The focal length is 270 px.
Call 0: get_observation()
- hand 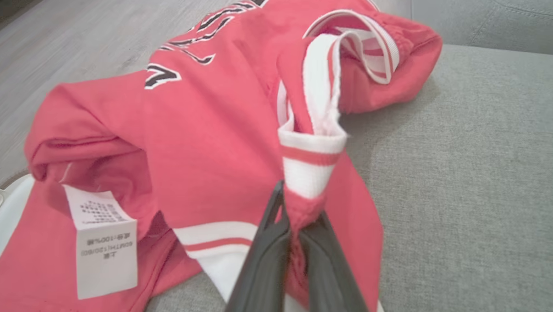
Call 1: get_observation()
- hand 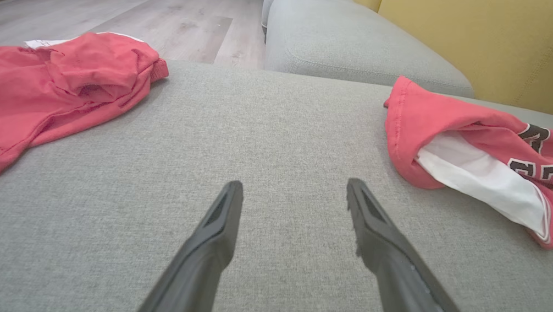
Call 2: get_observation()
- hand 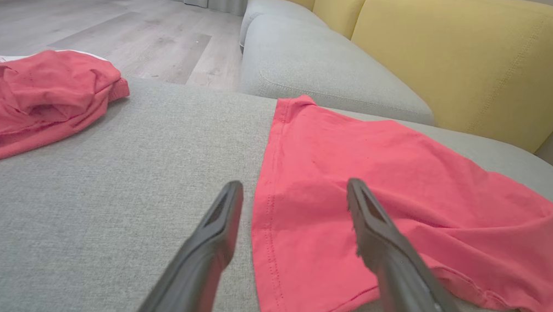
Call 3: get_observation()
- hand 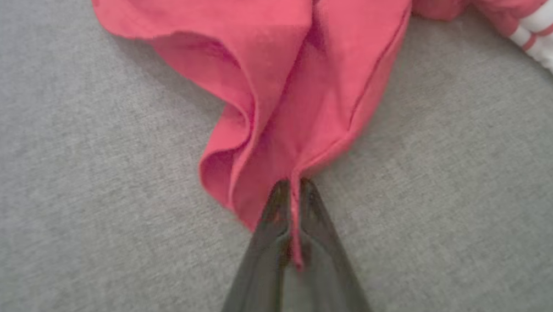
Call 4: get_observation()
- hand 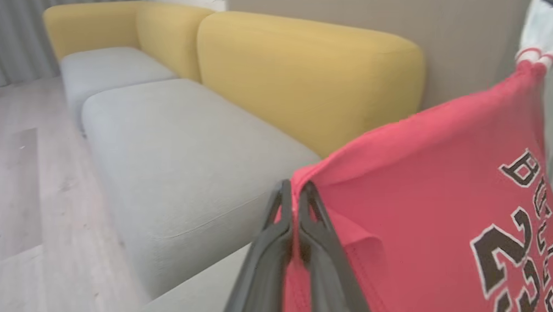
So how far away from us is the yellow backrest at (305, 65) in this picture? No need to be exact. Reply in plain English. The depth is 87 cm.
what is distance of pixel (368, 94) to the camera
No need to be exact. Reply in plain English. The camera is 73 cm from pixel (368, 94).
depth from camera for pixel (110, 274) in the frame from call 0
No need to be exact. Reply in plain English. Its depth is about 13 cm.
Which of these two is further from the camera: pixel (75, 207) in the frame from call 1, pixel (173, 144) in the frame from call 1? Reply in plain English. Pixel (173, 144) in the frame from call 1, I'd say.
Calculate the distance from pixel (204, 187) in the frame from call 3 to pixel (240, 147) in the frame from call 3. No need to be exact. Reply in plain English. It comes to 2 cm.
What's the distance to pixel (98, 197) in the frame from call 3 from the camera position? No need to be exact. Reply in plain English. The camera is 10 cm from pixel (98, 197) in the frame from call 3.
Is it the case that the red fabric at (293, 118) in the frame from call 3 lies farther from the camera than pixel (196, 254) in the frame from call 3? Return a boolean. true
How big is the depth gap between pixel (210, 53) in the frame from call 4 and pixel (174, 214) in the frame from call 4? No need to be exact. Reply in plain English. Pixel (210, 53) in the frame from call 4 sits 76 cm further back.
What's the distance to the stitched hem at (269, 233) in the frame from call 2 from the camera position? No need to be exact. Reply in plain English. That's 22 cm.
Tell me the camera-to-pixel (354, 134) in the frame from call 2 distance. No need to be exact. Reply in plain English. That's 34 cm.
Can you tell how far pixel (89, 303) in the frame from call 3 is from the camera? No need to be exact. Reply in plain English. Somewhere near 8 cm.
